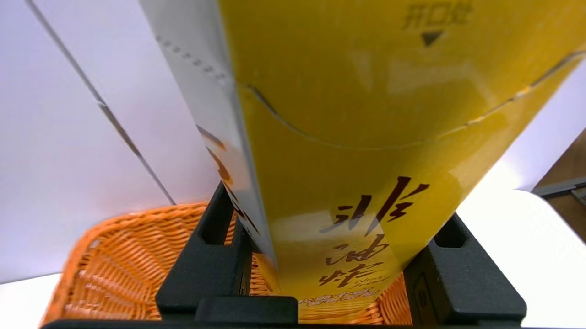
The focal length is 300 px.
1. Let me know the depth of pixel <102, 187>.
about 25.8 centimeters
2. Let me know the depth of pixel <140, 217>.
about 27.8 centimeters
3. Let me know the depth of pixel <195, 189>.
about 27.1 centimeters
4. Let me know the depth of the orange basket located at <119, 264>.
about 28.0 centimeters
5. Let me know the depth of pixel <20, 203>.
about 26.5 centimeters
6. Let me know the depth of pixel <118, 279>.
about 27.7 centimeters
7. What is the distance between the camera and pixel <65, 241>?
about 31.3 centimeters
